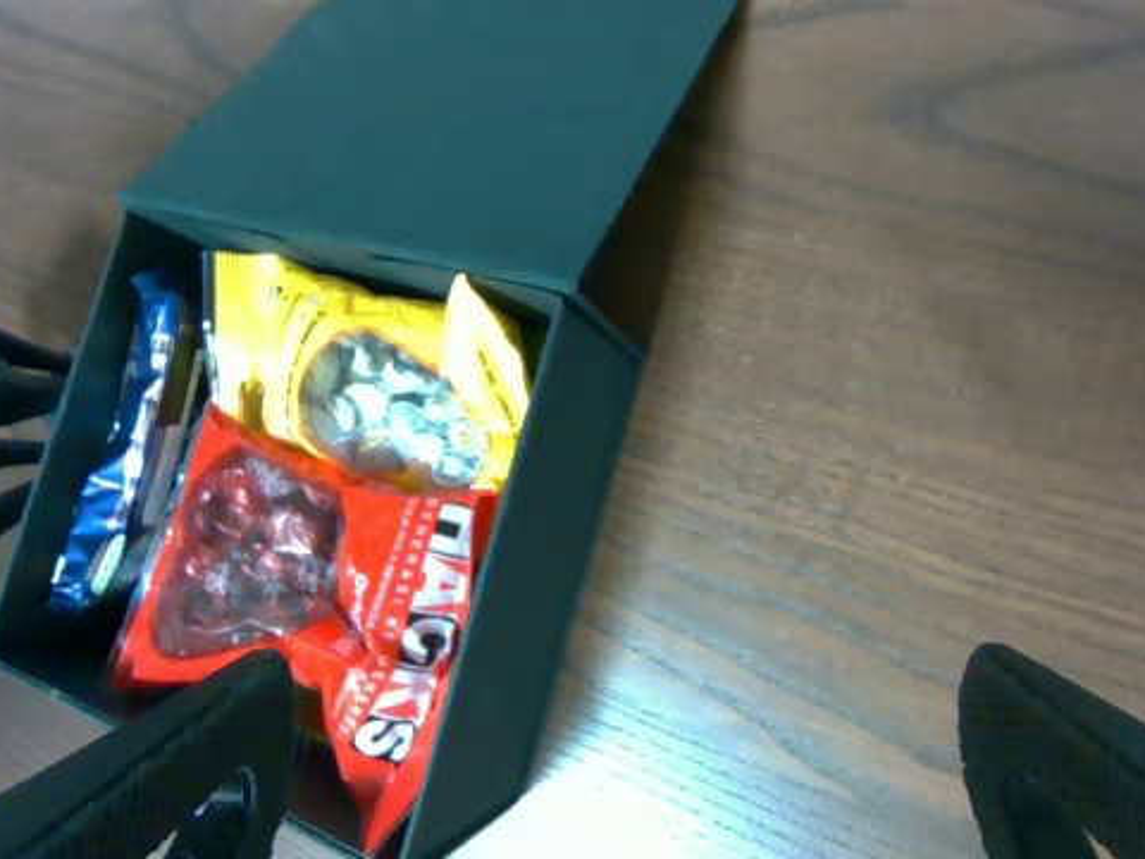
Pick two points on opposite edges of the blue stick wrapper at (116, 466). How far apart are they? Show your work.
Actual size ≈ 13.5 cm
Edge pixels: (78, 610), (167, 275)
Size in the image = √((167 − 78)² + (610 − 275)²) = 347 px
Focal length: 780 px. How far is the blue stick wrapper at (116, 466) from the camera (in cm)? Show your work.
Depth = focal length × actual size ÷ size in the image = 780 × 13.5 ÷ 347 = 30.3 cm
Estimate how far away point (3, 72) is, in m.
0.460
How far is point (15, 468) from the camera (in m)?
0.383
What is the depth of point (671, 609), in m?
0.290
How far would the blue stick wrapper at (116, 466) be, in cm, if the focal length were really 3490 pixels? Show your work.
Depth = focal length × actual size ÷ size in the image = 3490 × 13.5 ÷ 347 = 135.8 cm
